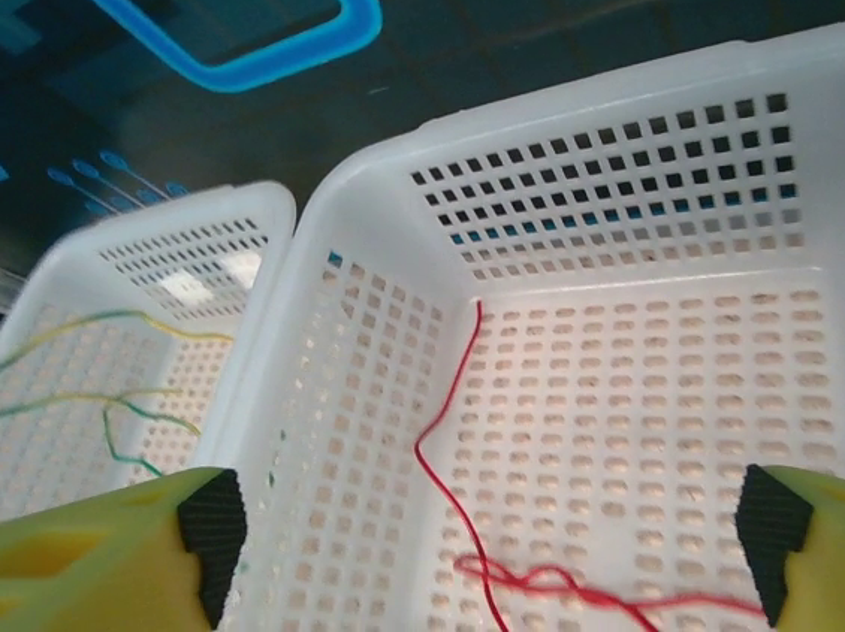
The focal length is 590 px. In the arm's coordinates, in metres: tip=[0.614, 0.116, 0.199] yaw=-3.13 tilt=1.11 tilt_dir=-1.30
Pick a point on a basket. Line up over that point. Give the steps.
Basket: at (679, 232)
Spot straight below the gripper: (699, 595)
Offset right in the picture ≈ 0.026 m, ignoring height (the point only appears left of the landing spot because of the viewpoint)
Offset up in the picture ≈ 0.142 m
Picture right, in the arm's axes = (cos(yaw), sin(yaw)) = (cos(-3.13), sin(-3.13)) = (-1.000, -0.012)
Picture up, in the arm's axes = (-sin(yaw), cos(yaw)) = (0.012, -1.000)
Move = offset right × picture right + offset up × picture up = 0.026 × (-1.000, -0.012) + 0.142 × (0.012, -1.000) = (-0.024, -0.142) m
Goal = tip + move = (0.614, 0.116) + (-0.024, -0.142) = (0.590, -0.026) m
Length of the move = √((-0.024)² + (-0.142)²) = 0.144 m
Lined up already (within 0.02 m)? 0.144 ≥ 0.02, so no
